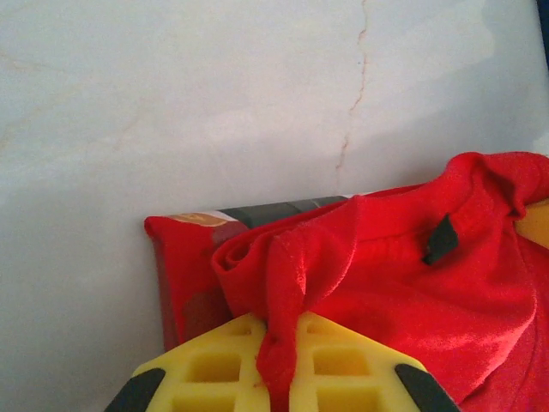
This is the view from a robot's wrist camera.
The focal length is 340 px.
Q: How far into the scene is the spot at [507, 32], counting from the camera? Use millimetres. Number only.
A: 253
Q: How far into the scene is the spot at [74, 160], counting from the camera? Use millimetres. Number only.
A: 90
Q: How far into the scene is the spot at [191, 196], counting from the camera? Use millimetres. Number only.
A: 108
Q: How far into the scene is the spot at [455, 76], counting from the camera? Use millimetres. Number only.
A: 206
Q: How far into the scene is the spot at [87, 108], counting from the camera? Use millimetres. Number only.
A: 93
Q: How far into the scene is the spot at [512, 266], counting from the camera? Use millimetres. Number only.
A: 143
